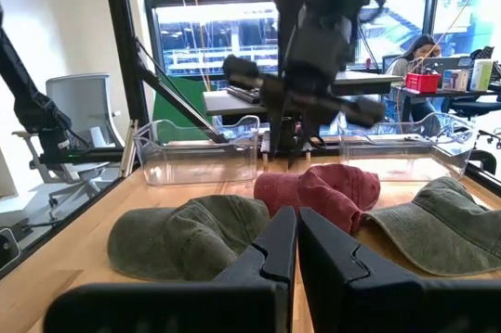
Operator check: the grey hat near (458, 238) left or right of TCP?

right

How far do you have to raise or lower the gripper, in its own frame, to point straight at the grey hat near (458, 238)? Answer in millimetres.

down 154 millimetres

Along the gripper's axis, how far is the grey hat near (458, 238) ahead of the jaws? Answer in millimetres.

214 millimetres

